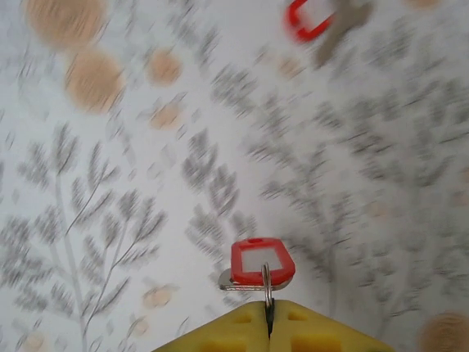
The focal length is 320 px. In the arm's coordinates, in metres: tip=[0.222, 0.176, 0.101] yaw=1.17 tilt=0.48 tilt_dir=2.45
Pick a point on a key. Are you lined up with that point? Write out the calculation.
Key: pixel (349, 15)
Where the gripper would land: (243, 262)
Error right in the picture ≈ 0.065 m
Error up in the picture ≈ 0.142 m
Picture right, in the arm's axes = (cos(yaw), sin(yaw)) = (cos(1.17), sin(1.17)) = (0.390, 0.921)
Picture up, in the arm's axes = (-sin(yaw), cos(yaw)) = (-0.921, 0.390)
Move = error right × picture right + error up × picture up = 0.065 × (0.390, 0.921) + 0.142 × (-0.921, 0.390) = (-0.105, 0.115) m
Goal = tip + move = (0.222, 0.176) + (-0.105, 0.115) = (0.117, 0.291) m
Distance to move = √((-0.105)² + 0.115²) = 0.156 m
Lined up (within 0.02 m)? 0.156 ≥ 0.02, so no
